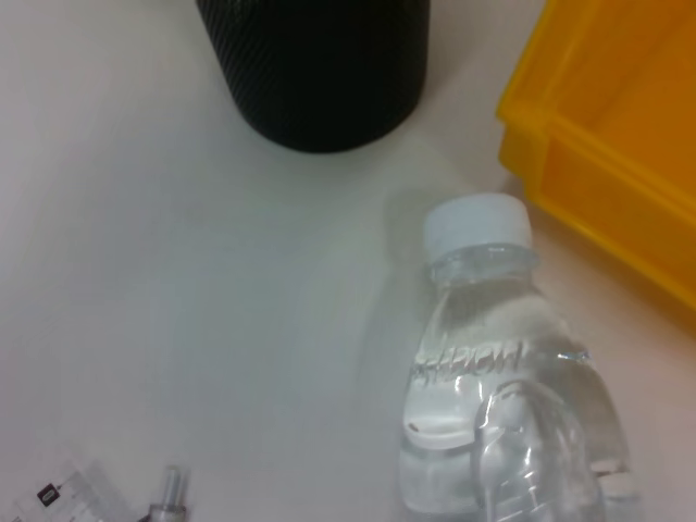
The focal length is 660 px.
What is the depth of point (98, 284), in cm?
23.4
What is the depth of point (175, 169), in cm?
25.0
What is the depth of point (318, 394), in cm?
21.5
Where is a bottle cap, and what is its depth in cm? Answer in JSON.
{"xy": [476, 220], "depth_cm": 19.2}
